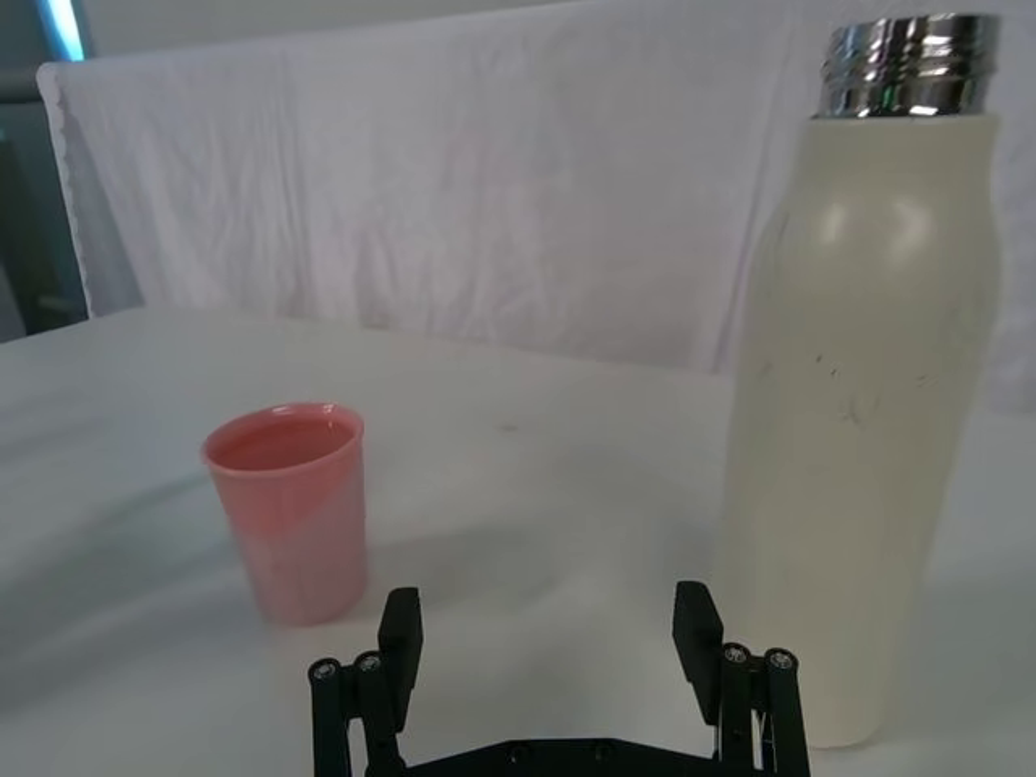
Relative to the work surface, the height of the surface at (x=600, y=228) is 11.4 centimeters.
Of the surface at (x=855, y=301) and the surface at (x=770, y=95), the surface at (x=770, y=95) is higher.
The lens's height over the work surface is 20.5 centimeters.
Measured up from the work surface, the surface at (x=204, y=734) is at 0.0 centimeters.
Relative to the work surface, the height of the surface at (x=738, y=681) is 10.2 centimeters.
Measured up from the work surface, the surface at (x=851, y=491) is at 10.7 centimeters.
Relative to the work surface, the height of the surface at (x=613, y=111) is 21.9 centimeters.
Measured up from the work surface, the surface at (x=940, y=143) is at 20.0 centimeters.
